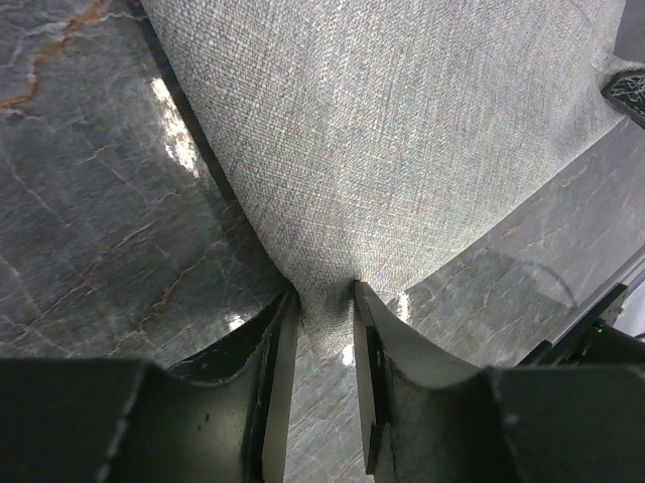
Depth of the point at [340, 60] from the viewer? ~11.8 cm
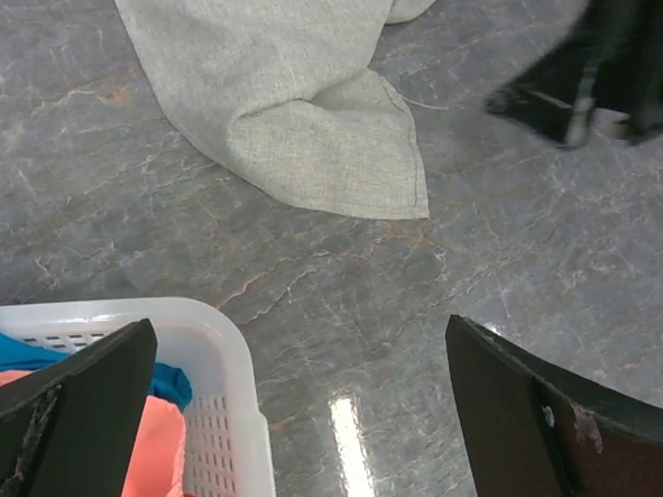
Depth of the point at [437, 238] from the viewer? ~42.1 cm
